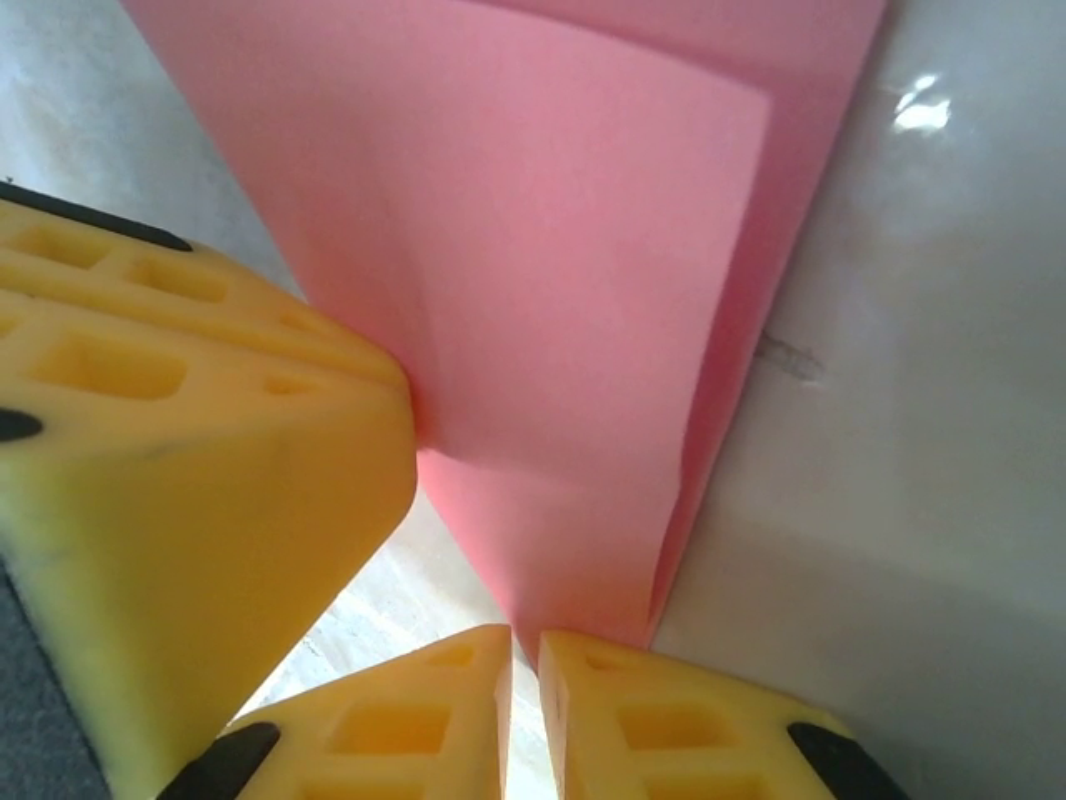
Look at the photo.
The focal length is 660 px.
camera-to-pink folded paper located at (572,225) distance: 56 mm.
